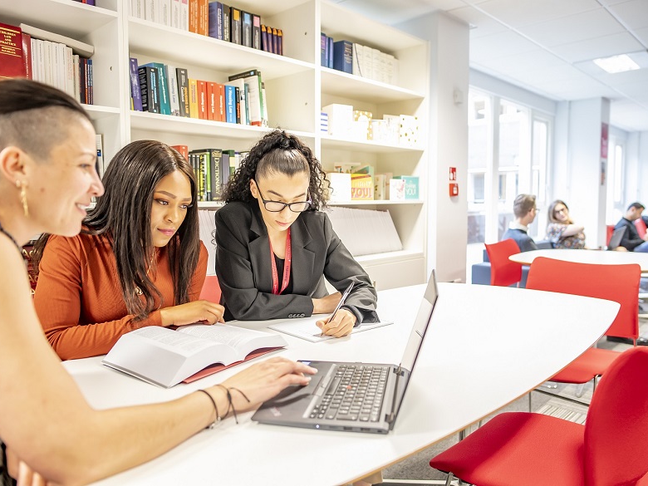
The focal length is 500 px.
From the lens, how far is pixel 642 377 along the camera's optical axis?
107cm

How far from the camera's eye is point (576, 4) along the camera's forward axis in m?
4.28

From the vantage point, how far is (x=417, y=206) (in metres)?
4.51

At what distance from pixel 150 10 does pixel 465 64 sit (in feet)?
10.4

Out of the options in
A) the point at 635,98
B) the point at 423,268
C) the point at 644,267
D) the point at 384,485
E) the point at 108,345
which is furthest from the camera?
the point at 635,98

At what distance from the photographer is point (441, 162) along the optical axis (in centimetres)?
464

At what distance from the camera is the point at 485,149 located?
6968 millimetres

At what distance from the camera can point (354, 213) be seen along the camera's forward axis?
4151 mm

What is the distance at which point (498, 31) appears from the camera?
4955mm

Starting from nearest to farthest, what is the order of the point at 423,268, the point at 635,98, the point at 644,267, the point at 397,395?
the point at 397,395 → the point at 644,267 → the point at 423,268 → the point at 635,98

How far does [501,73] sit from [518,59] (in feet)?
2.06

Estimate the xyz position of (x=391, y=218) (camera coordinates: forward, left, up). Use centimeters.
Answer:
(466, -63, 23)

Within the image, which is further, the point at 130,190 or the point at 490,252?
the point at 490,252

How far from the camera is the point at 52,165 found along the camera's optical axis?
785 millimetres

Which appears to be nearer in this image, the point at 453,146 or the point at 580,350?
the point at 580,350

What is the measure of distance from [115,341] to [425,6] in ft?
13.2

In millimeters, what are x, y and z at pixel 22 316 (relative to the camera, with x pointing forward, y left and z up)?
(699, 417, -102)

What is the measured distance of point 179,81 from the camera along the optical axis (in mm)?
2878

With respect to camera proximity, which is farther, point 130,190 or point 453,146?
point 453,146

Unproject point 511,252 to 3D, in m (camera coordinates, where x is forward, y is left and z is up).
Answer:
(4.19, -1.56, -0.08)

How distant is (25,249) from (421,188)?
3107 mm

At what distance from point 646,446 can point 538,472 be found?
0.25 metres

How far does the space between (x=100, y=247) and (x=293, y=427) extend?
3.04ft
